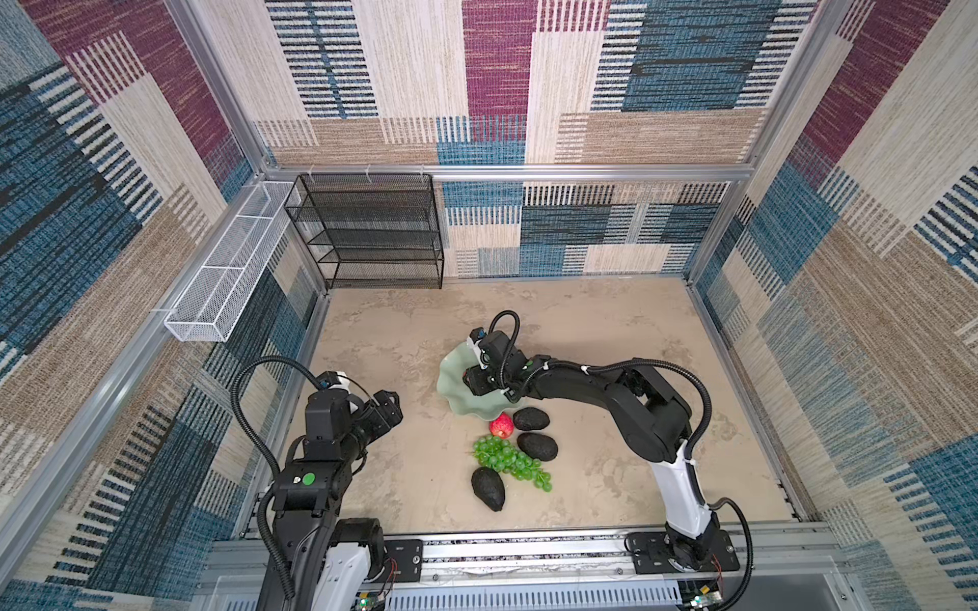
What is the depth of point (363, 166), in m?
0.950
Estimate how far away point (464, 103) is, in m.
0.851
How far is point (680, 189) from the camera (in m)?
1.043
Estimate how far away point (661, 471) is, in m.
0.593
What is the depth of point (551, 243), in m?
1.176
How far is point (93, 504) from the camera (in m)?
0.547
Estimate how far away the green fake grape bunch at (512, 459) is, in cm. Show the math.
Edge pixels: (473, 442), (550, 476)
True size: about 18.0 cm
Size in pixels = sqrt((550 - 473)^2 + (476 - 442)^2) = 84 px
Focal length: about 390 px
Depth = focal length * true size / size in pixels = 390 * 18.0 / 84 = 83.6 cm
